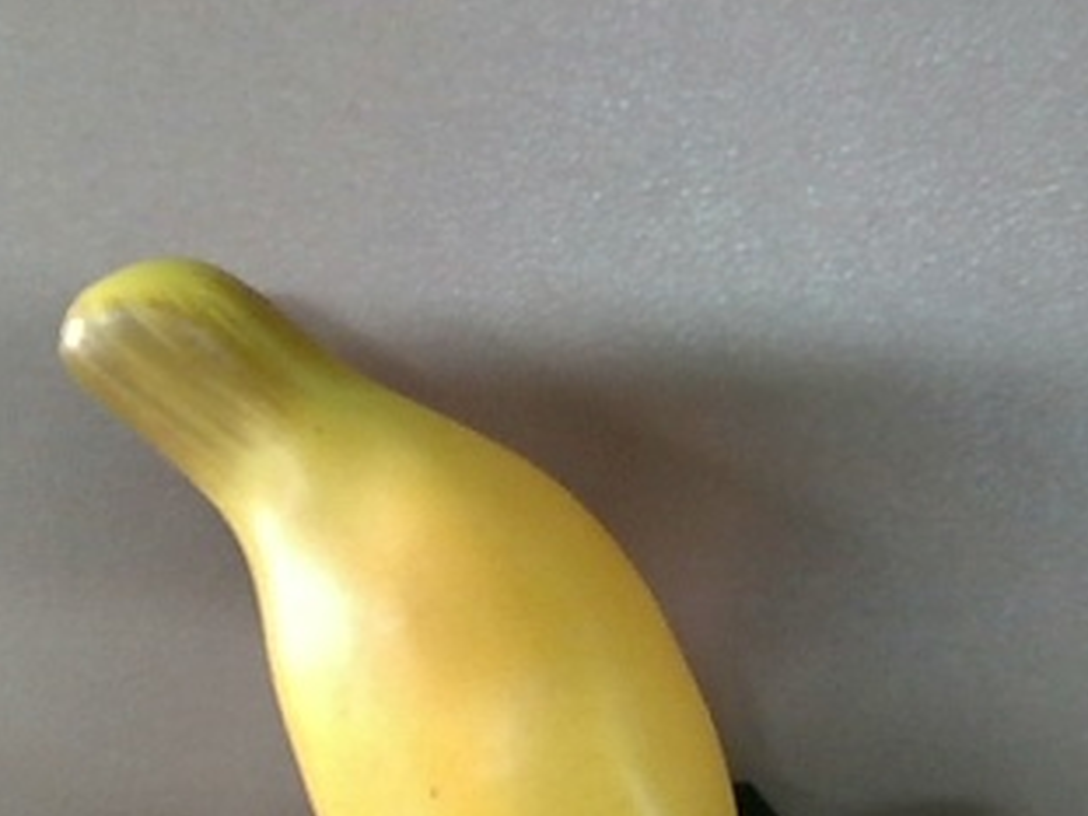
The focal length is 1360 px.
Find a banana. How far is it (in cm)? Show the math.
Location: (505, 740)
Endpoints: (299, 755), (663, 621)
Size in the image = sqrt((663 - 299)**2 + (755 - 621)**2) = 388 px
Real size ~ 3.4 cm
Depth = focal length * real size / size in the image = 1360 * 3.4 / 388 = 11.9 cm
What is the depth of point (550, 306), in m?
0.149
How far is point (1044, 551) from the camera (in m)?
0.148
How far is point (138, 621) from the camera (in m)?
0.151
